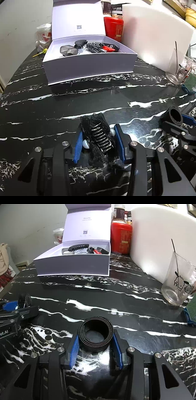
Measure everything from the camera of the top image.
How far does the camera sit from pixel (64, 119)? In this image, the depth of pixel (64, 119) is roughly 14 cm.
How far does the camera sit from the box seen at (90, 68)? In this image, the depth of the box seen at (90, 68) is roughly 20 cm.
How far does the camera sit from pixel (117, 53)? In this image, the depth of pixel (117, 53) is roughly 19 cm.
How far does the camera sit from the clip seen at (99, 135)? In this image, the depth of the clip seen at (99, 135) is roughly 10 cm.
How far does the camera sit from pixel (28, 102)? In this image, the depth of pixel (28, 102) is roughly 15 cm.
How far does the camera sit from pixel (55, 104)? In this image, the depth of pixel (55, 104) is roughly 15 cm.
